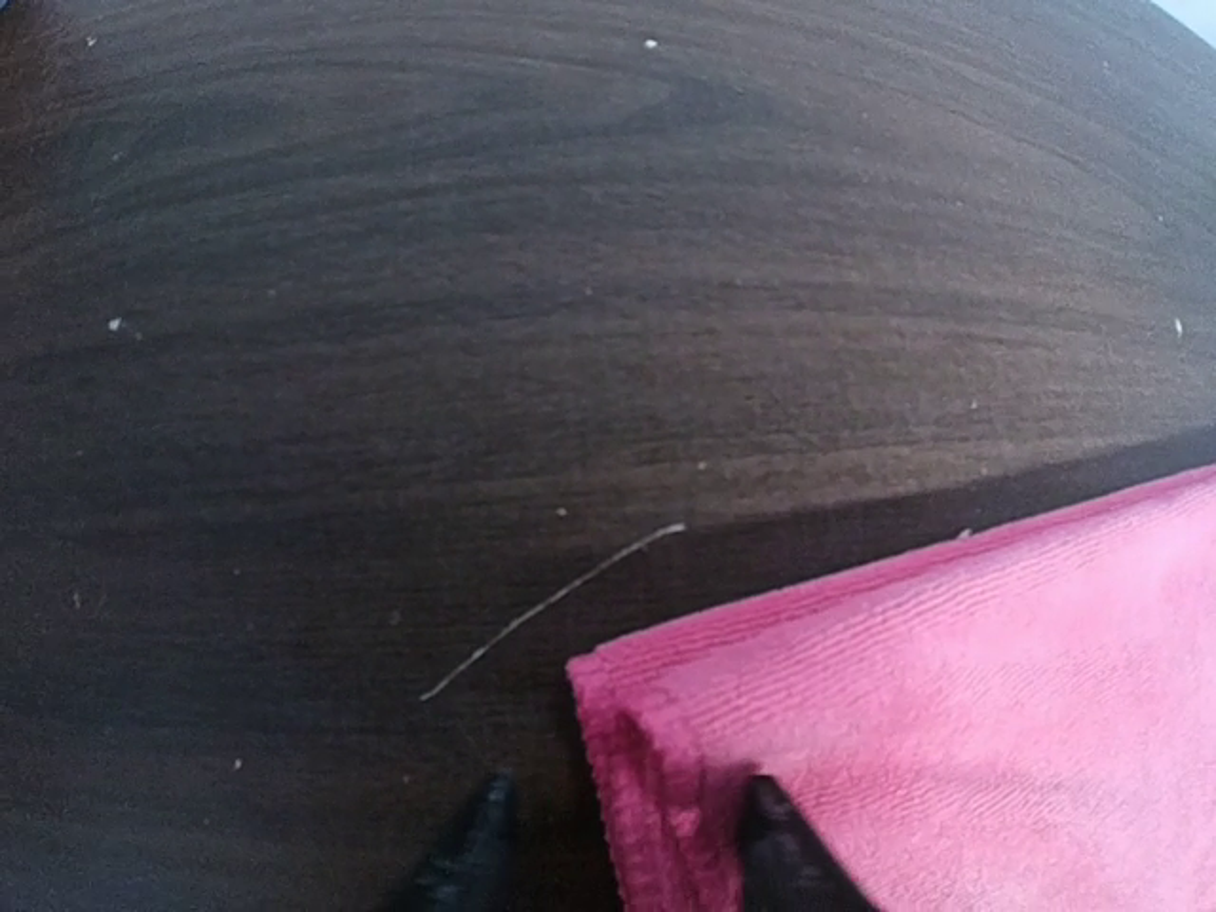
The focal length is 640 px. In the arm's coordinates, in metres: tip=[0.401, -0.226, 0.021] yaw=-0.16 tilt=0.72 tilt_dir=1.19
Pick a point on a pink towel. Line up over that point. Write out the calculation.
Pink towel: pixel (981, 711)
Where the gripper would land: (631, 806)
Gap right in the image ≈ 0.070 m
Gap up in the image ≈ 0.010 m
Image right, in the arm's axes = (cos(yaw), sin(yaw)) = (cos(-0.16), sin(-0.16)) = (0.987, -0.159)
Image up, in the arm's axes = (-sin(yaw), cos(yaw)) = (0.159, 0.987)
Move = gap right × image right + gap up × image up = 0.070 × (0.987, -0.159) + 0.010 × (0.159, 0.987) = (0.071, -0.001) m
Target = tip + move = (0.401, -0.226) + (0.071, -0.001) = (0.472, -0.227) m
Length of the move = √(0.071² + (-0.001)²) = 0.071 m
Lined up to begin with (within 0.02 m)? 0.071 ≥ 0.02, so no
